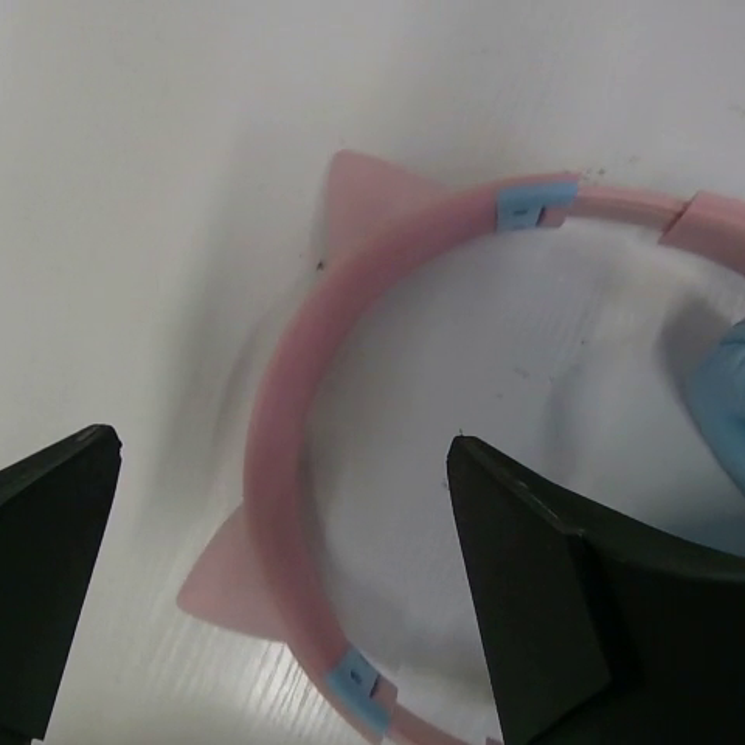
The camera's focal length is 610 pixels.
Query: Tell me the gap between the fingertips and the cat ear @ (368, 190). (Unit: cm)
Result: about 10.8 cm
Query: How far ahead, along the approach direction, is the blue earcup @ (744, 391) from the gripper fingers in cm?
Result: about 1.4 cm
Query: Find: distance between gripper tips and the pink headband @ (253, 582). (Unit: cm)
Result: about 8.3 cm
